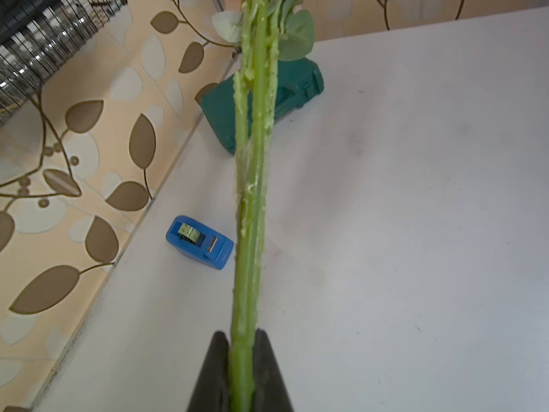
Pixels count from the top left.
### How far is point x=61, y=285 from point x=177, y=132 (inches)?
15.8 inches.

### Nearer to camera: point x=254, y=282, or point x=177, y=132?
Point x=254, y=282.

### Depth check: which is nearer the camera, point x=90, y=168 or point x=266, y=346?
Point x=266, y=346.

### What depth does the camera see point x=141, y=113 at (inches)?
22.9 inches.

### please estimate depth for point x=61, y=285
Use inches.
19.7 inches.

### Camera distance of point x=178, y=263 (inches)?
20.0 inches.

